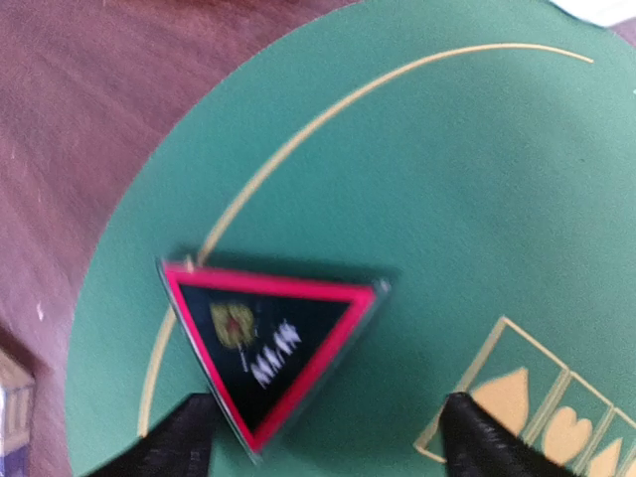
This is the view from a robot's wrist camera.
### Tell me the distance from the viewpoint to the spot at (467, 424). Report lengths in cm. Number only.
8.2

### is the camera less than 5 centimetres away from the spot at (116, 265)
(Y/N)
N

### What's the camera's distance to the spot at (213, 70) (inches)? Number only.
4.3

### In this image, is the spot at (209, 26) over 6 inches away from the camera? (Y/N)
N

